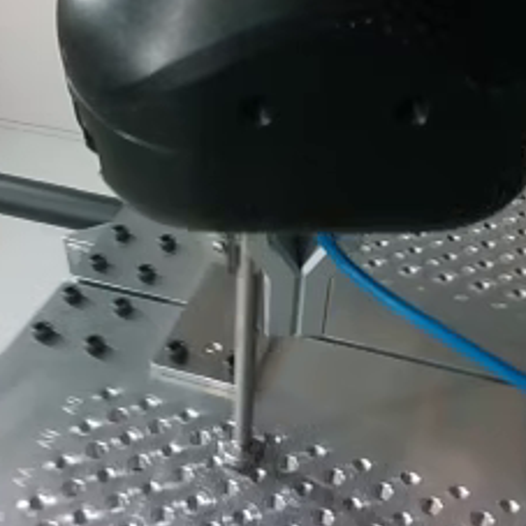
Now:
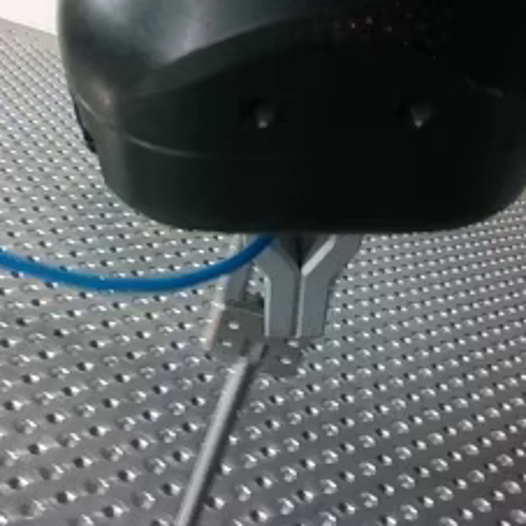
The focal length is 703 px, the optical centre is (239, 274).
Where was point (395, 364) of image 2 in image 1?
out of view
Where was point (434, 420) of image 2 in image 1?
out of view
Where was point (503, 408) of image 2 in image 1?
out of view
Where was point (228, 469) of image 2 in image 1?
out of view
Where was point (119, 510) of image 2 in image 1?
out of view
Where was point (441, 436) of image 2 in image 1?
out of view
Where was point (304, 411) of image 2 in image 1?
out of view
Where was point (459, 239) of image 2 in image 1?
out of view
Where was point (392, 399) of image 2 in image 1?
out of view
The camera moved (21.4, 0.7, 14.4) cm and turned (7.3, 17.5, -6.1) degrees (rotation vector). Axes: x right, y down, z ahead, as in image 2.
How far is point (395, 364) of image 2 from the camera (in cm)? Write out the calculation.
Same point in image 1: out of view, so can't triangulate
Estimated depth ≈ 43.8 cm
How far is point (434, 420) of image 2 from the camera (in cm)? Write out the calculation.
Same point in image 1: out of view, so can't triangulate
Estimated depth ≈ 39.8 cm
